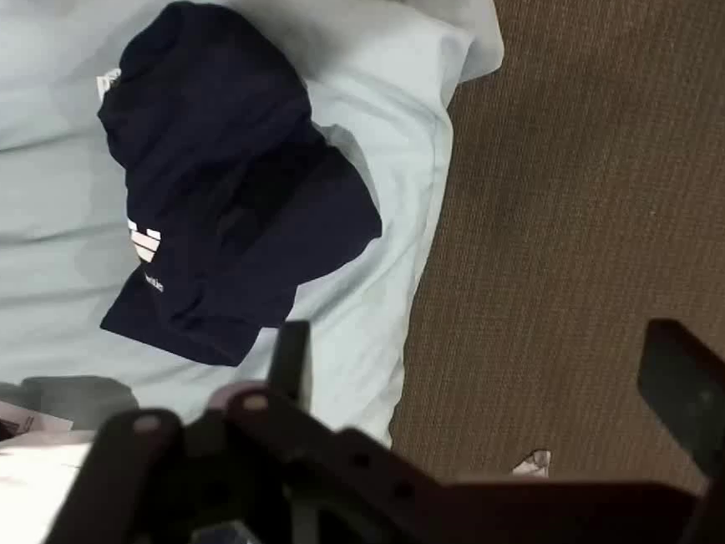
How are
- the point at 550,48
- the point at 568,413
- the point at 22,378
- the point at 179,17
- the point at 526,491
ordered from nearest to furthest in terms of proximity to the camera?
the point at 526,491
the point at 179,17
the point at 22,378
the point at 550,48
the point at 568,413

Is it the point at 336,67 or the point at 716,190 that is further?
the point at 716,190

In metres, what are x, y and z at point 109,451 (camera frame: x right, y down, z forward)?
(-0.041, 0.029, 0.100)

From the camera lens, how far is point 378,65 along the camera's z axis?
1.538 ft

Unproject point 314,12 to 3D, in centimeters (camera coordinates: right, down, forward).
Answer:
(-3.5, -18.9, 44.9)

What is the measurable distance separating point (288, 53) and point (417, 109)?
0.357 feet

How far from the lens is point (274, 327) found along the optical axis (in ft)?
1.654

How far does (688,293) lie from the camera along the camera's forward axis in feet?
5.088

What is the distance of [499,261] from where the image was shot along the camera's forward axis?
1.407 m

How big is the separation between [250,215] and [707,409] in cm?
34.5

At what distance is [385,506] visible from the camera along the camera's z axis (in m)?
0.081

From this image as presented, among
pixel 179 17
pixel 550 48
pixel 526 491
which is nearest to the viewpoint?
pixel 526 491

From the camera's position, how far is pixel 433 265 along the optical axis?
4.502ft

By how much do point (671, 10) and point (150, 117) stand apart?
4.238 feet

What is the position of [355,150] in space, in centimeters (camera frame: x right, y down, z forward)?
(-0.6, -9.6, 49.0)

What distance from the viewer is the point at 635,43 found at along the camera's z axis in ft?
4.354

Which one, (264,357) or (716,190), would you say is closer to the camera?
(264,357)

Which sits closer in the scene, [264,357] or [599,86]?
[264,357]

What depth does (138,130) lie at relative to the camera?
43.2 cm

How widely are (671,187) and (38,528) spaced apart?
1455 millimetres

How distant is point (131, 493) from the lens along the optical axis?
0.090 m

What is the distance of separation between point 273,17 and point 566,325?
4.056 feet

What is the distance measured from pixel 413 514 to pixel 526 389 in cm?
152.8
